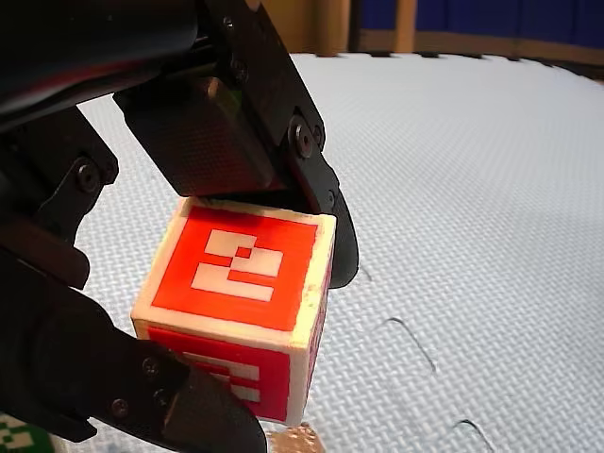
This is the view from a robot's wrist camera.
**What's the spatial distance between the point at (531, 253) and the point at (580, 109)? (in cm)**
My estimate is 31.5 cm.

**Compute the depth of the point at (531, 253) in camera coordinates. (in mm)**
296 mm or so.

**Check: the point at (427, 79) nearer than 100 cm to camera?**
yes

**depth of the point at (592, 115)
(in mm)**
Estimated at 506 mm.

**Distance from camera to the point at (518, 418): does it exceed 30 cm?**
no

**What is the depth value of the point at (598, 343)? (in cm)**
I'd say 23.4 cm.

